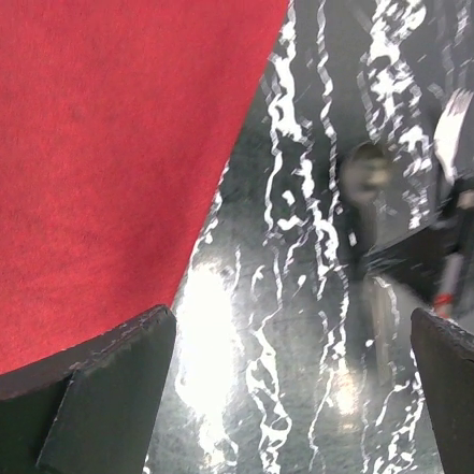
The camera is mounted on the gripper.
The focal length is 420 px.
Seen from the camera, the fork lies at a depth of 404 mm.
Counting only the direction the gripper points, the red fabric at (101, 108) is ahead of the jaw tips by 174 mm.
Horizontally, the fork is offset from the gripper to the right.
